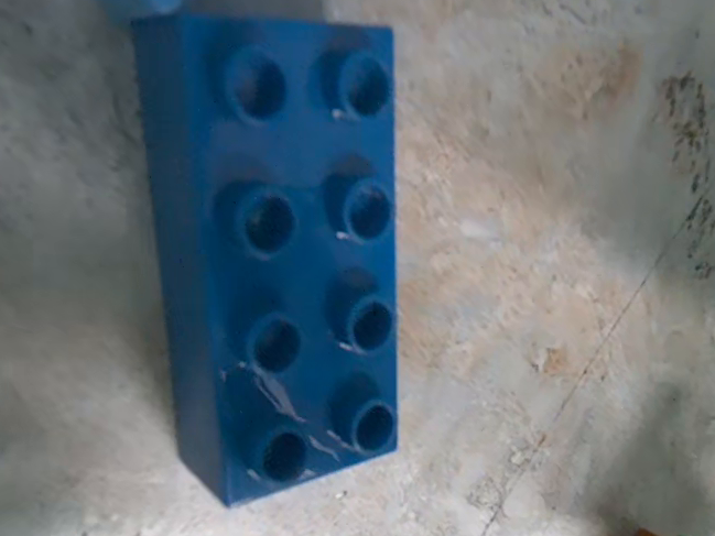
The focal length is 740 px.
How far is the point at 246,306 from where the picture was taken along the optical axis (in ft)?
0.347

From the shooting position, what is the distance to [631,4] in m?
0.166

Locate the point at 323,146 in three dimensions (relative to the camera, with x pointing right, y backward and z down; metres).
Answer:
(-0.004, -0.108, -0.015)

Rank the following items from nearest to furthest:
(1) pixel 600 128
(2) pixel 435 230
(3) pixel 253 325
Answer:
1. (3) pixel 253 325
2. (2) pixel 435 230
3. (1) pixel 600 128

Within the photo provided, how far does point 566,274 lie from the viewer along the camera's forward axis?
170 mm

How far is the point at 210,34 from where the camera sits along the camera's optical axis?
9.8cm

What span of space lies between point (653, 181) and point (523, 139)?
0.157ft

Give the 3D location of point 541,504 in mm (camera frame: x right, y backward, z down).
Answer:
(47, -180, 57)

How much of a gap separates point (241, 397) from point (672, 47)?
0.133 metres

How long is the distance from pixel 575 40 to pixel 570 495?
105 millimetres

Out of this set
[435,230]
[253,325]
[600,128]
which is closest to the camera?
[253,325]

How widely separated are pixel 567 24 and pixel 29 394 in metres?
0.120

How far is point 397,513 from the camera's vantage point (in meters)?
0.153

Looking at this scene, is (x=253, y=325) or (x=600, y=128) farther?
(x=600, y=128)

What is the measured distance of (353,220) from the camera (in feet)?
0.368

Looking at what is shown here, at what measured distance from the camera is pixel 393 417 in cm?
11.8

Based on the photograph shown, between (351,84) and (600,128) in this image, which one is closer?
(351,84)

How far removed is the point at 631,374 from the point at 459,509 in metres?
0.063

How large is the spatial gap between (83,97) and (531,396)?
111 mm

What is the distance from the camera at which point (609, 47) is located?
0.165 m

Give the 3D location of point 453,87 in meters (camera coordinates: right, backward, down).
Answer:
(0.019, -0.143, -0.031)

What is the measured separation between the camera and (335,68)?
0.344ft
